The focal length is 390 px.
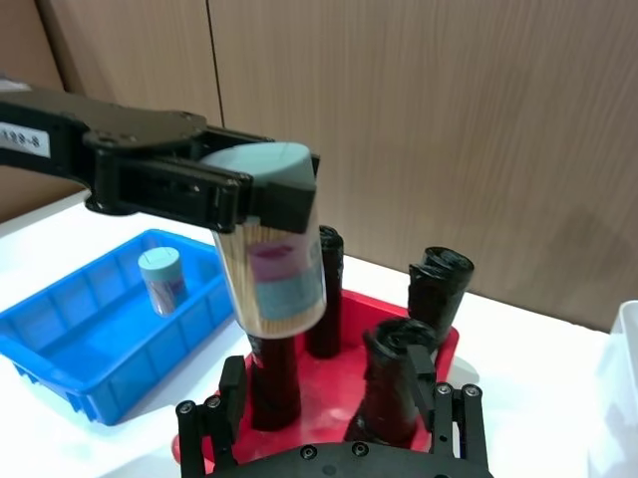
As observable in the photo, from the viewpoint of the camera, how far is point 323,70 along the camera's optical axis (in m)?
0.527

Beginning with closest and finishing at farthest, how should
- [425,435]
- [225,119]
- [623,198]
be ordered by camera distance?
[425,435]
[623,198]
[225,119]

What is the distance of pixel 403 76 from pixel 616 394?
394mm

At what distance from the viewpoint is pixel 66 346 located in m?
0.479

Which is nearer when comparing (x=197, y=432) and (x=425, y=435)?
(x=197, y=432)

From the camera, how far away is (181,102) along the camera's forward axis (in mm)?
681

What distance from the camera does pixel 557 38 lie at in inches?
15.29

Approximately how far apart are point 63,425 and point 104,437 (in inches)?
1.96

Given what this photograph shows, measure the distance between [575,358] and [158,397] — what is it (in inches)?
19.13

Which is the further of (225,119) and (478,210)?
(225,119)

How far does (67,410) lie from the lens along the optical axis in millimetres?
410

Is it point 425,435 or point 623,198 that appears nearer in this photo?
point 425,435

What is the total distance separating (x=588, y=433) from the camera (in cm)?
38.8

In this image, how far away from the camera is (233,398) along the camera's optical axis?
14.1 cm

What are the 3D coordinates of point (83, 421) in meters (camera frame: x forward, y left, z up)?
(0.398, 0.240, -0.187)

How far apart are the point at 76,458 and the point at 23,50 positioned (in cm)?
74.1

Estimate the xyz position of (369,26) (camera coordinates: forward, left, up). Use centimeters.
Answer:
(47.2, -6.3, 25.9)

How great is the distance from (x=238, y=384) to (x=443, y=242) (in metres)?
0.468

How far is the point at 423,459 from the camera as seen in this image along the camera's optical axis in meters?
0.108

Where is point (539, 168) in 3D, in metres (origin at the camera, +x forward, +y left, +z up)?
(0.453, -0.258, 0.082)

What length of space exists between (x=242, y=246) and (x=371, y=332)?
0.506 feet

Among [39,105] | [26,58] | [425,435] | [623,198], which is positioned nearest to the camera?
[39,105]

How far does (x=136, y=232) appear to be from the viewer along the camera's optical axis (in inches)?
28.55
